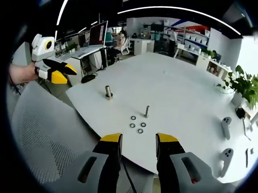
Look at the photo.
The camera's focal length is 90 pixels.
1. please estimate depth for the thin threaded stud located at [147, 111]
roughly 29.1 centimetres
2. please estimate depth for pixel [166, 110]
roughly 34.0 centimetres
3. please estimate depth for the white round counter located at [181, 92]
roughly 42.9 centimetres
